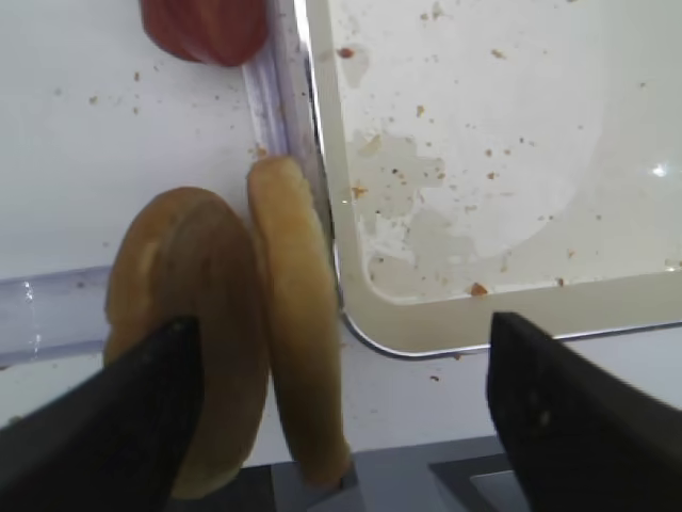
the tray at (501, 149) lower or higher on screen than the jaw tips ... higher
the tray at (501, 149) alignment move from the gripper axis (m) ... 0.059 right; 0.027 up
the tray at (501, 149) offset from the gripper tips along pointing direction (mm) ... 89
